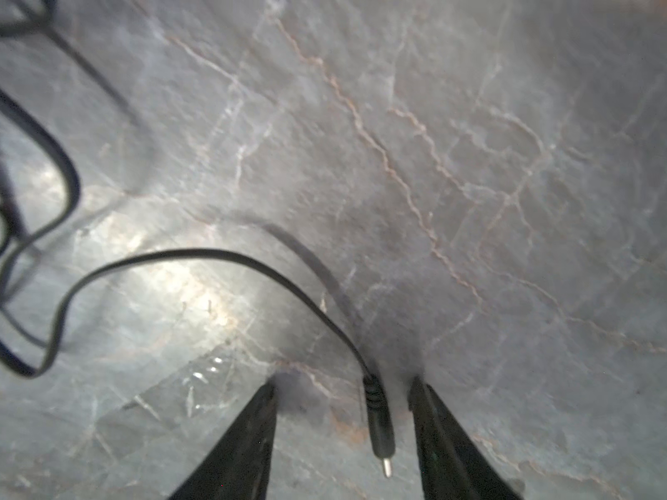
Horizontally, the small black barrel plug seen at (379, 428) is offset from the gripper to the right.
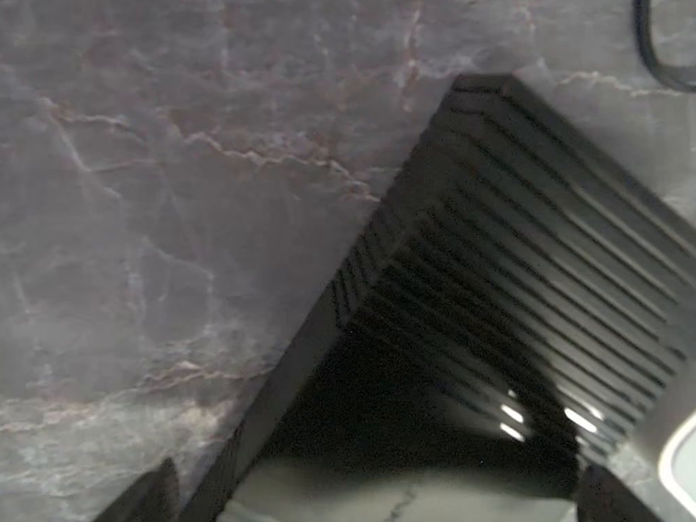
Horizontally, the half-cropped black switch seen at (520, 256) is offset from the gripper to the right.
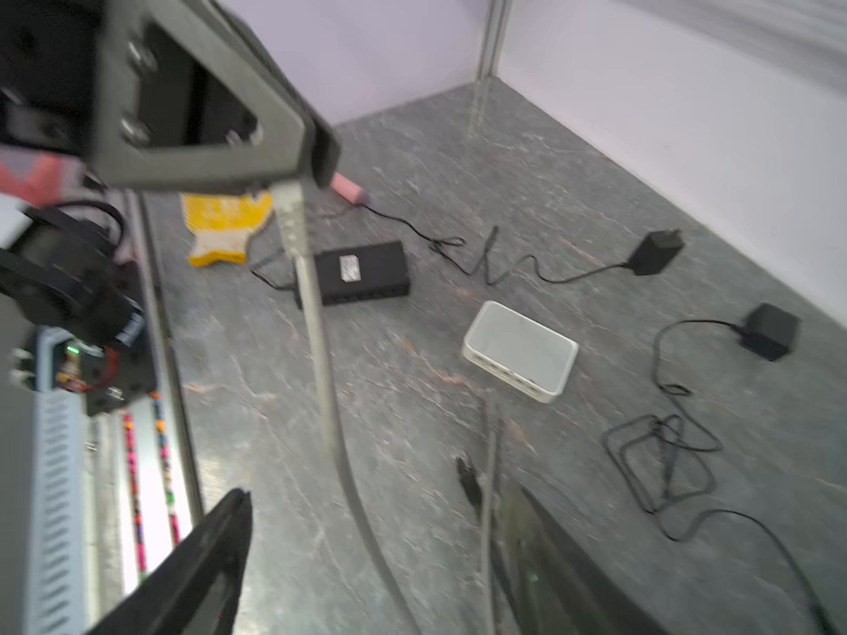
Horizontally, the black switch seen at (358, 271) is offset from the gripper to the left.
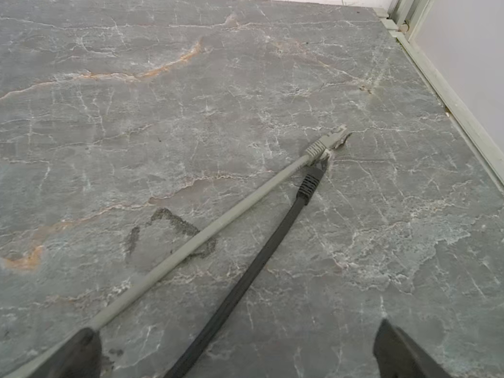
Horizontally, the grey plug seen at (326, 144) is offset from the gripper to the right.
